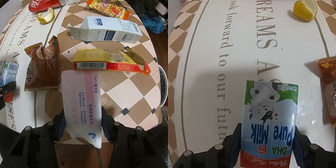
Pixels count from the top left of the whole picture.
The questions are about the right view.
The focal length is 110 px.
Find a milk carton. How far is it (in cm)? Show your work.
Location: (269, 124)
Endpoints: (241, 123), (295, 128)
Size in the image = sqrt((295 - 241)**2 + (128 - 123)**2) = 54 px
True size ~ 4.6 cm
Depth = focal length * true size / size in the image = 110 * 4.6 / 54 = 9.4 cm
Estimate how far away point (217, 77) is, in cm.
13.2
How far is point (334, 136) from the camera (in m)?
0.115
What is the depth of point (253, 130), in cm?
8.9
